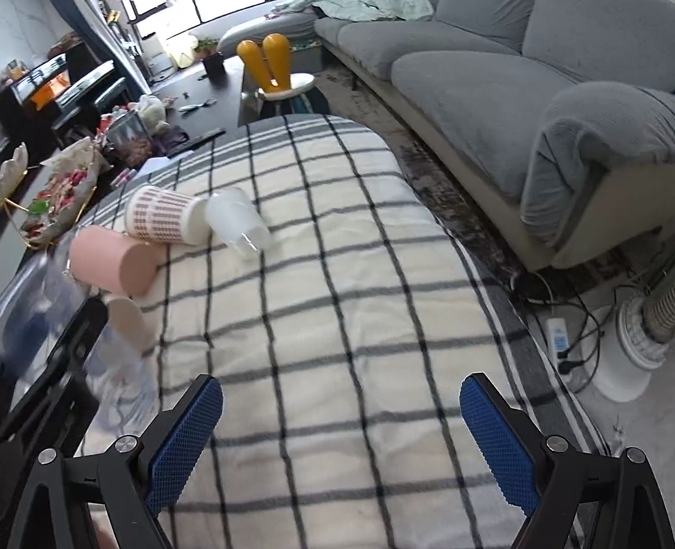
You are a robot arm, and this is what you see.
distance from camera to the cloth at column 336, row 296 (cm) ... 26.5
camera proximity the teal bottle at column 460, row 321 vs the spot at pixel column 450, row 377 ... no teal bottle visible
